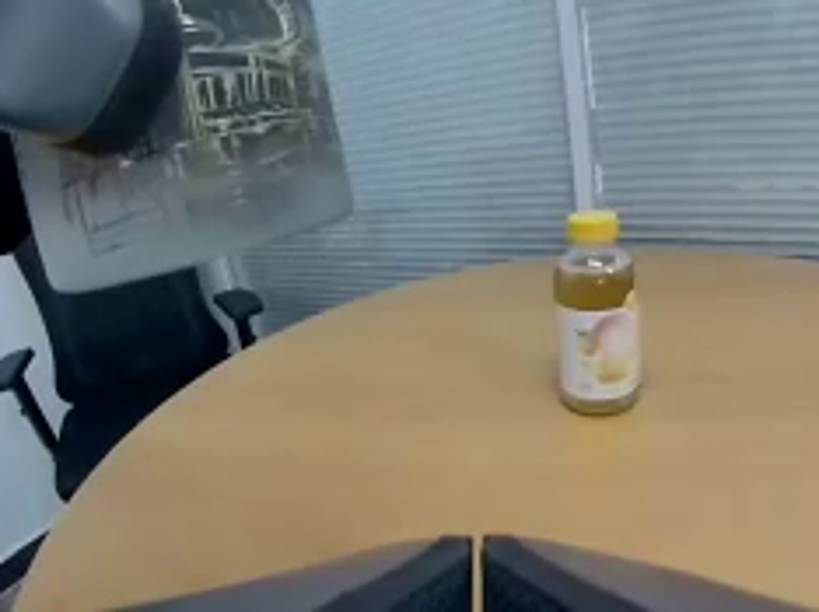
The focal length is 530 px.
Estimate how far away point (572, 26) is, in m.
0.83
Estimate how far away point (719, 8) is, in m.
0.72
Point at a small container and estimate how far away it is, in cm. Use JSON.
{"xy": [593, 285], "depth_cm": 40.6}
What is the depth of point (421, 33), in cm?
96.6
